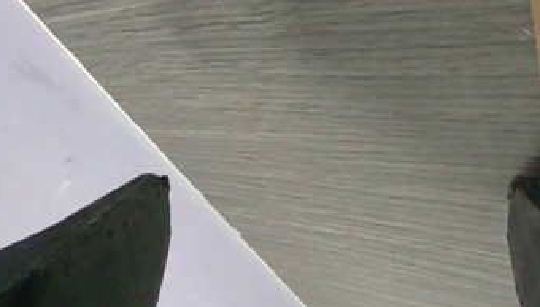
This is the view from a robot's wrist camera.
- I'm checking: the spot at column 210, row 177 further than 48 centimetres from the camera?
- No.
